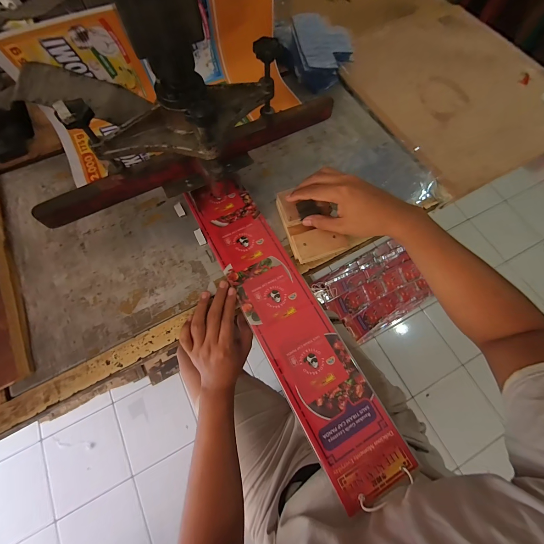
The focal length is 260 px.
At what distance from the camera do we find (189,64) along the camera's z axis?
284 millimetres

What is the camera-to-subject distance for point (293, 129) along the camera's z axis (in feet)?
1.525

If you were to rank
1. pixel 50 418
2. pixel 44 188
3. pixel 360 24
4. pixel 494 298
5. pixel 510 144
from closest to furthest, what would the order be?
pixel 494 298 < pixel 44 188 < pixel 510 144 < pixel 360 24 < pixel 50 418

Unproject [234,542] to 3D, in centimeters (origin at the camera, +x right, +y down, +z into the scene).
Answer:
(-5.4, 38.9, 36.7)

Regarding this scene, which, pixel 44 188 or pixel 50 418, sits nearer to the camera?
pixel 44 188

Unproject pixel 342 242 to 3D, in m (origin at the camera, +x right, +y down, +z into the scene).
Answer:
(0.110, -0.045, 0.399)

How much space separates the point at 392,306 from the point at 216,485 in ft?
3.768

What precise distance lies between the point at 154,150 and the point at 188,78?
0.305ft

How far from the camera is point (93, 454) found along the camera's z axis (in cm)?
109.4

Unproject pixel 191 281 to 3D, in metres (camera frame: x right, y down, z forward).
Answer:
(-0.128, 0.016, 0.404)

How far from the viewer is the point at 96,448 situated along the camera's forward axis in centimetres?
109.5

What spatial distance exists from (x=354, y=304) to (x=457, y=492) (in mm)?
1018

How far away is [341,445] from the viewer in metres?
0.331

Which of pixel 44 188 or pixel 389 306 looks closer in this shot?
pixel 44 188

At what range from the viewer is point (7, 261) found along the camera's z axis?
0.405 meters

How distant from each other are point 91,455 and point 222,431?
3.670ft

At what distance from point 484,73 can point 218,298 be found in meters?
0.776

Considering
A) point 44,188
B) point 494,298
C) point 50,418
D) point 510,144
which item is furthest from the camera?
point 50,418

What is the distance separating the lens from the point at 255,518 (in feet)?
1.533

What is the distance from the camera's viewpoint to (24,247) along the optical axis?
421 millimetres

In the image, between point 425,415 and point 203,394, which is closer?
point 203,394

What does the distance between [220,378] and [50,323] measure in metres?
0.264

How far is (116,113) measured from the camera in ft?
1.170
